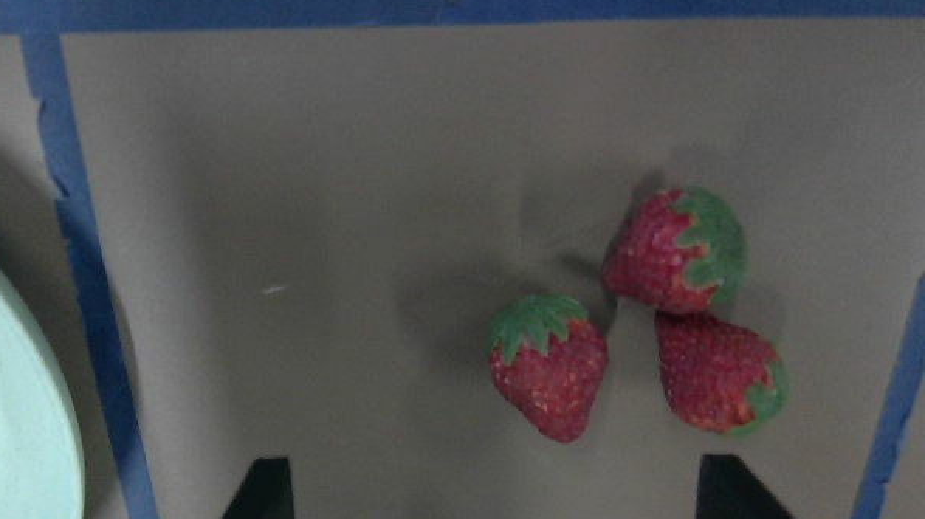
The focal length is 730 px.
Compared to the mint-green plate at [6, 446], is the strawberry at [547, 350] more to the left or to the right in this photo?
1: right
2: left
1
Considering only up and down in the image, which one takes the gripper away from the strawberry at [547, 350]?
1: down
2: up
1
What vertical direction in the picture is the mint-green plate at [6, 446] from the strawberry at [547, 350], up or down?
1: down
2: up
1
